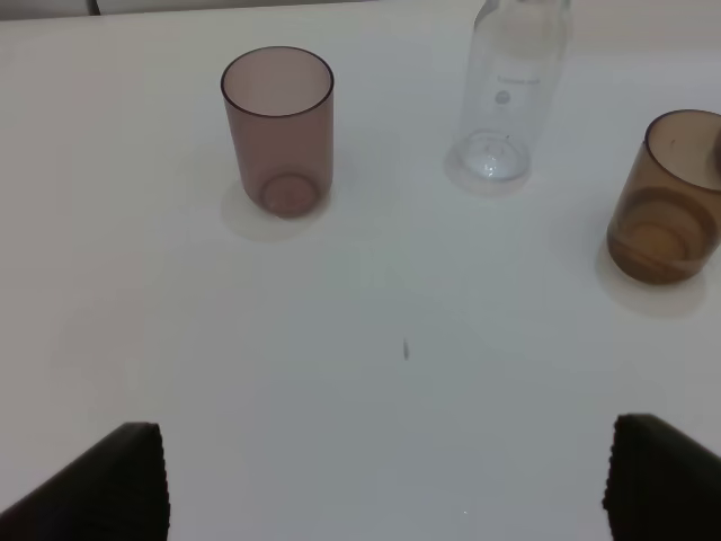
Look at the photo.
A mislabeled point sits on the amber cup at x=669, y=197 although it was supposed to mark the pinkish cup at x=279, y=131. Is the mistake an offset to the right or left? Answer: Right.
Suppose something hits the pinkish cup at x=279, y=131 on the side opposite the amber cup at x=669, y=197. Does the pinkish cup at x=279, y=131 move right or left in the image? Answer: Right.
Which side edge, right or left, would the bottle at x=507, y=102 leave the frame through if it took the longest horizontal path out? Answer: Left.
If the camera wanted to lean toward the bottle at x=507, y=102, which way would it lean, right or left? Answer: Right.
